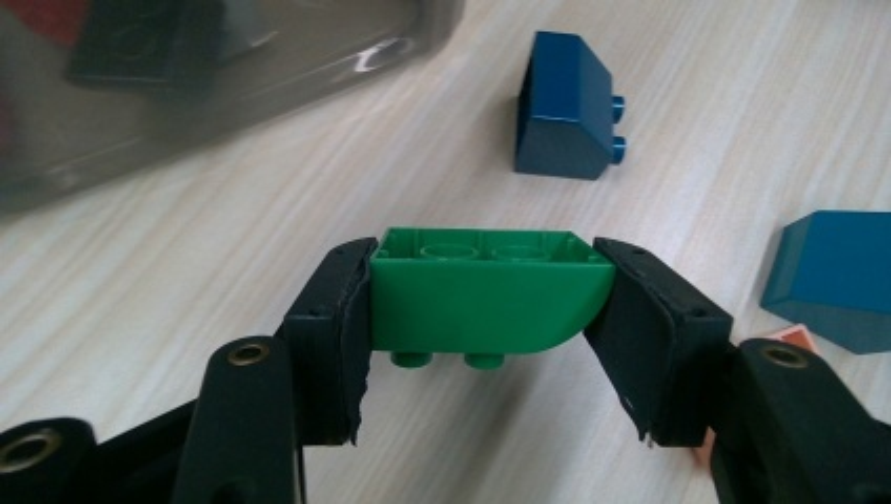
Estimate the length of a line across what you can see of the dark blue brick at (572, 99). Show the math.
Physical span ~ 4.3 cm
Edges: (568, 176), (576, 36)
Apparent span = sqrt((576 - 568)**2 + (176 - 36)**2) = 140 px
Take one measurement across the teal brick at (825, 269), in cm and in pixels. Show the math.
Physical span ~ 3.8 cm
Edges: (825, 211), (825, 337)
Apparent span = 337 - 211 = 126 px
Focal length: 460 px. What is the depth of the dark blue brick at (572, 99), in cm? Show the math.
Depth = focal length * physical span / apparent span = 460 * 4.3 / 140 = 14.1 cm
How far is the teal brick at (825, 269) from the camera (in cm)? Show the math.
Depth = focal length * physical span / apparent span = 460 * 3.8 / 126 = 13.9 cm
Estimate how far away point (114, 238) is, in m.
0.148
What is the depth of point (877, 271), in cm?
12.2
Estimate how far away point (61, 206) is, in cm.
15.1
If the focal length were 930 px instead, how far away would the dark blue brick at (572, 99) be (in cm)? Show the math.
Depth = focal length * physical span / apparent span = 930 * 4.3 / 140 = 28.6 cm
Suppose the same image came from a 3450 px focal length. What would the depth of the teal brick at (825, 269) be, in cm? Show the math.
Depth = focal length * physical span / apparent span = 3450 * 3.8 / 126 = 104.0 cm
